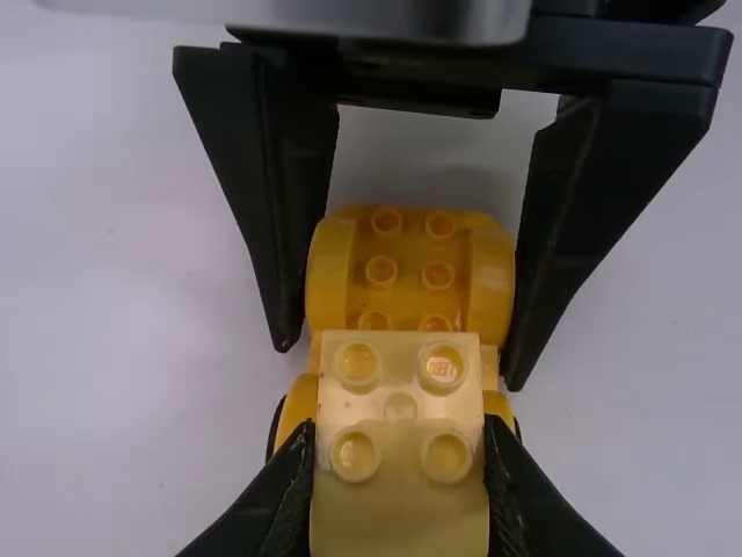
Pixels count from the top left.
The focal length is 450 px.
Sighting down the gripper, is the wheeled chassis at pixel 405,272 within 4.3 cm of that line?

Yes

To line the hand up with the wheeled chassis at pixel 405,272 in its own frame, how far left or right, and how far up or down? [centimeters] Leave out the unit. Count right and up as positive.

0.6, 2.2

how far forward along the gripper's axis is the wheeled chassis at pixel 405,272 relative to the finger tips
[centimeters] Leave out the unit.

4.0

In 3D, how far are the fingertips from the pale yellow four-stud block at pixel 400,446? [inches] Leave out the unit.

0.4

